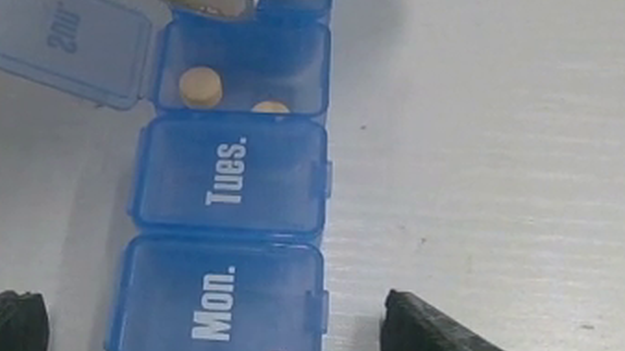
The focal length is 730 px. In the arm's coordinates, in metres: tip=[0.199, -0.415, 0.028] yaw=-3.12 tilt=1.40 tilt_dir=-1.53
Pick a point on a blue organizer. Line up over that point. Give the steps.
Blue organizer: at (219, 316)
Spot straight below the gripper: (210, 311)
Error right in the picture ≈ 0.003 m
Error up in the picture ≈ -0.007 m
Picture right, in the arm's axes = (cos(yaw), sin(yaw)) = (cos(-3.12), sin(-3.12)) = (-1.000, -0.022)
Picture up, in the arm's axes = (-sin(yaw), cos(yaw)) = (0.022, -1.000)
Move = error right × picture right + error up × picture up = 0.003 × (-1.000, -0.022) + (-0.007) × (0.022, -1.000) = (-0.003, 0.007) m
Target = tip + move = (0.199, -0.415) + (-0.003, 0.007) = (0.196, -0.408) m
Distance to move = √((-0.003)² + 0.007²) = 0.008 m
Lined up before the move (within 0.02 m)? 0.008 < 0.02, so yes
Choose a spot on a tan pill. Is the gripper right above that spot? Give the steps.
Tan pill: at (202, 91)
Spot straight below the gripper: (210, 311)
Error right in the picture ≈ -0.003 m
Error up in the picture ≈ 0.054 m
Picture right, in the arm's axes = (cos(yaw), sin(yaw)) = (cos(-3.12), sin(-3.12)) = (-1.000, -0.022)
Picture up, in the arm's axes = (-sin(yaw), cos(yaw)) = (0.022, -1.000)
Move = error right × picture right + error up × picture up = -0.003 × (-1.000, -0.022) + 0.054 × (0.022, -1.000) = (0.004, -0.054) m
Target = tip + move = (0.199, -0.415) + (0.004, -0.054) = (0.203, -0.469) m
Distance to move = √(0.004² + (-0.054)²) = 0.054 m
Lined up (within 0.02 m)? 0.054 ≥ 0.02, so no
